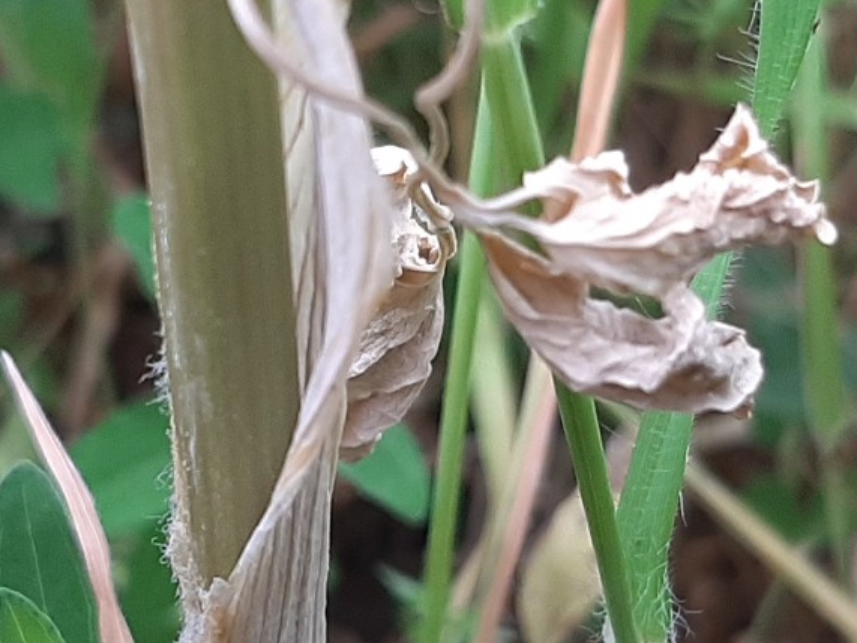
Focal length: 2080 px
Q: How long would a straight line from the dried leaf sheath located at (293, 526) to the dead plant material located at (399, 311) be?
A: About 20 millimeters.
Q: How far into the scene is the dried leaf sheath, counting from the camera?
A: About 149 millimeters.
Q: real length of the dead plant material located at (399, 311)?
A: About 24 millimeters.
